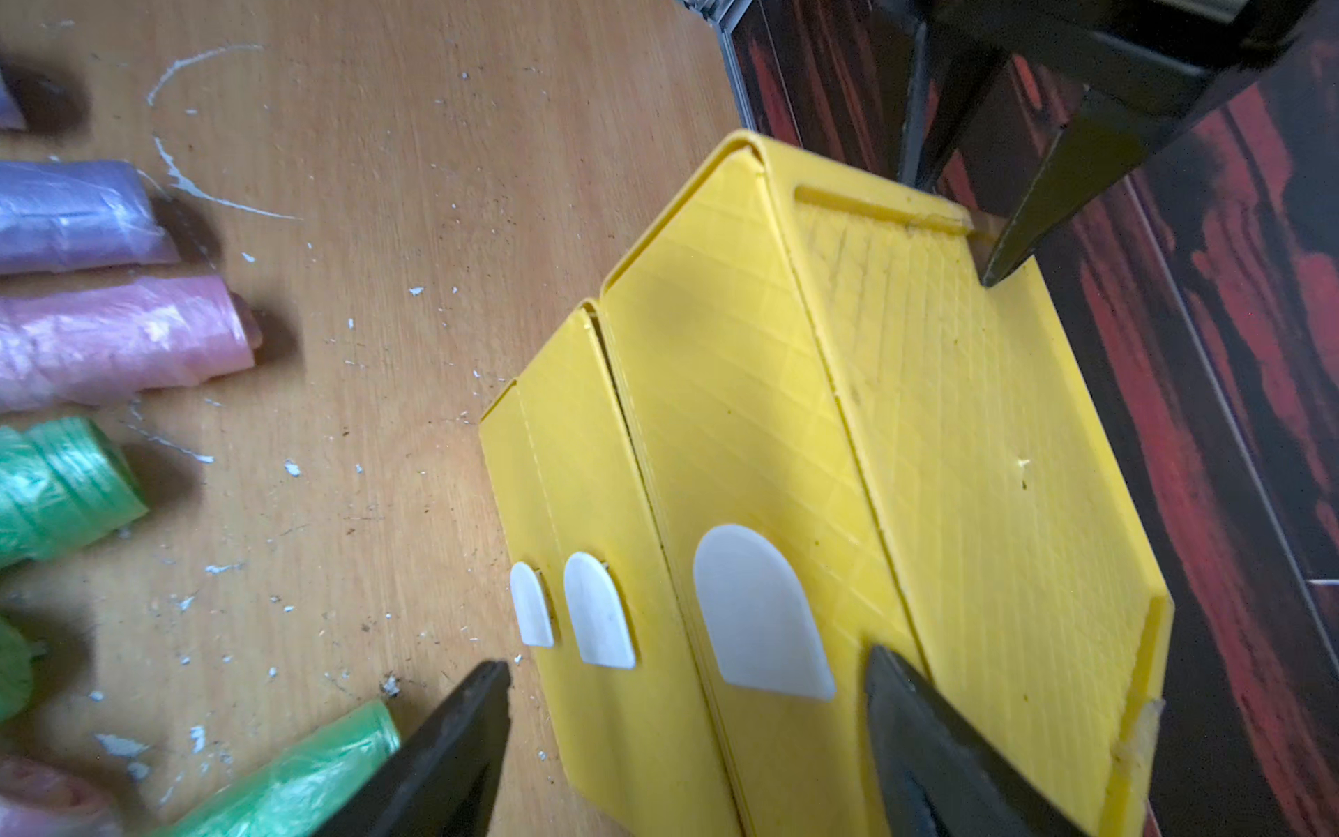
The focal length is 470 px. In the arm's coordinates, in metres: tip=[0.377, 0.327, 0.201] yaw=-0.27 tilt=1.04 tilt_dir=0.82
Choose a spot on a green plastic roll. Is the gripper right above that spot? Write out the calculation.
Green plastic roll: pixel (281, 803)
Going straight down, the gripper lands at: (444, 647)
Gap right in the picture ≈ -0.052 m
Gap up in the picture ≈ -0.044 m
Picture right, in the arm's axes = (cos(yaw), sin(yaw)) = (cos(-0.27), sin(-0.27)) = (0.964, -0.267)
Picture up, in the arm's axes = (-sin(yaw), cos(yaw)) = (0.267, 0.964)
Move = gap right × picture right + gap up × picture up = -0.052 × (0.964, -0.267) + (-0.044) × (0.267, 0.964) = (-0.062, -0.029) m
Target = tip + move = (0.377, 0.327) + (-0.062, -0.029) = (0.315, 0.298) m
Distance to move = √((-0.062)² + (-0.029)²) = 0.068 m
Lined up (within 0.02 m)? 0.068 ≥ 0.02, so no
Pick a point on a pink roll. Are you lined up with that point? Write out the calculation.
Pink roll: pixel (127, 350)
Going straight down, the gripper lands at: (444, 647)
Gap right in the picture ≈ -0.135 m
Gap up in the picture ≈ 0.095 m
Picture right, in the arm's axes = (cos(yaw), sin(yaw)) = (cos(-0.27), sin(-0.27)) = (0.964, -0.267)
Picture up, in the arm's axes = (-sin(yaw), cos(yaw)) = (0.267, 0.964)
Move = gap right × picture right + gap up × picture up = -0.135 × (0.964, -0.267) + 0.095 × (0.267, 0.964) = (-0.105, 0.128) m
Target = tip + move = (0.377, 0.327) + (-0.105, 0.128) = (0.272, 0.455) m
Distance to move = √((-0.105)² + 0.128²) = 0.166 m
Lined up (within 0.02 m)? 0.166 ≥ 0.02, so no
